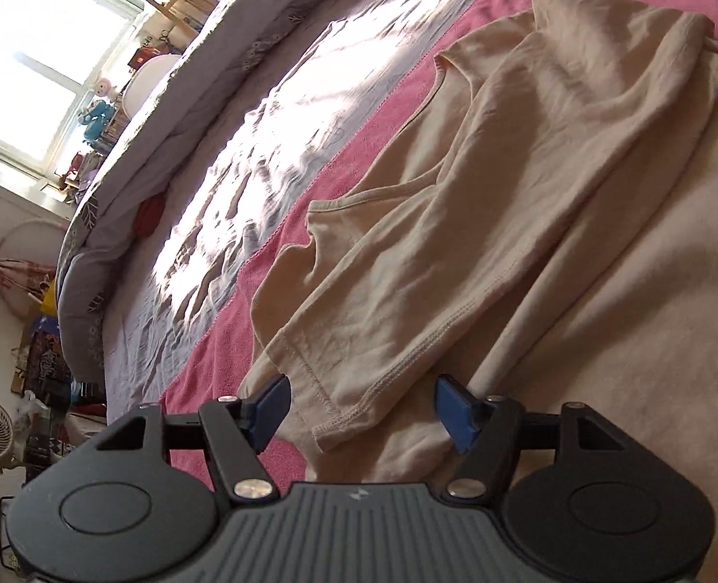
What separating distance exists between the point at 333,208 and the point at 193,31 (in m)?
2.147

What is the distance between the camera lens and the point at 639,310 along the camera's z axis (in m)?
0.113

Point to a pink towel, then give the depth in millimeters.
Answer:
(225,360), 292 millimeters

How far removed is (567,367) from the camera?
126 mm

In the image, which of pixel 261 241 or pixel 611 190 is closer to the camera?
pixel 611 190

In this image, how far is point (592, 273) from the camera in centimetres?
12.9

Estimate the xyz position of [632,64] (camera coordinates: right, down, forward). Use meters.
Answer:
(0.163, -0.138, 0.137)

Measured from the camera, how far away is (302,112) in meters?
0.415

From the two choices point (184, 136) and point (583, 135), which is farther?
point (184, 136)

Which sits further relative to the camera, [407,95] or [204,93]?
[204,93]

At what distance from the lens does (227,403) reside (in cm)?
10.2

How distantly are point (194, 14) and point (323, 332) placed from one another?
2.282 m

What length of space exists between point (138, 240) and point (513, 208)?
2.645ft

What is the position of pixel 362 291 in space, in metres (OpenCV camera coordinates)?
(0.002, 0.000, 0.196)

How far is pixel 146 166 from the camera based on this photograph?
26.26 inches

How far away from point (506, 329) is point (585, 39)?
210 millimetres

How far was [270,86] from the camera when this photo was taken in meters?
0.562

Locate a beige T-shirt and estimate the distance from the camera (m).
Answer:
[458,224], 0.172 m

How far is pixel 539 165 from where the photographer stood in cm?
16.4
